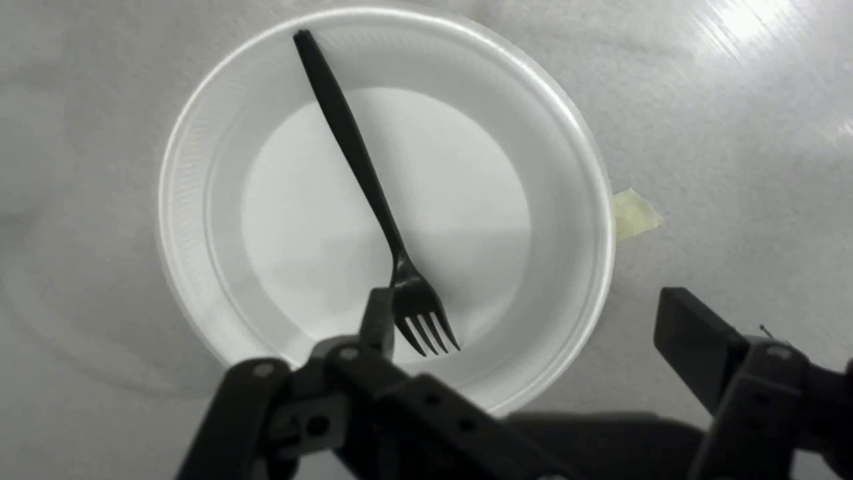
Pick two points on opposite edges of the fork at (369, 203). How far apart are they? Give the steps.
Actual span ~ 17.4 cm
Edges: (294, 34), (436, 353)
Apparent span = sqrt((436 - 294)**2 + (353 - 34)**2) = 349 px
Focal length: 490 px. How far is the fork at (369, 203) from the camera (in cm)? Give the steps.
Distance = focal length * actual span / apparent span = 490 * 17.4 / 349 = 24.4 cm
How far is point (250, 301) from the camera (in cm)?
27.2
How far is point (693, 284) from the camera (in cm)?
25.2
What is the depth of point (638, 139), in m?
0.231
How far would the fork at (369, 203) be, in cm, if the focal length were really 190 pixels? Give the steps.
Distance = focal length * actual span / apparent span = 190 * 17.4 / 349 = 9.5 cm
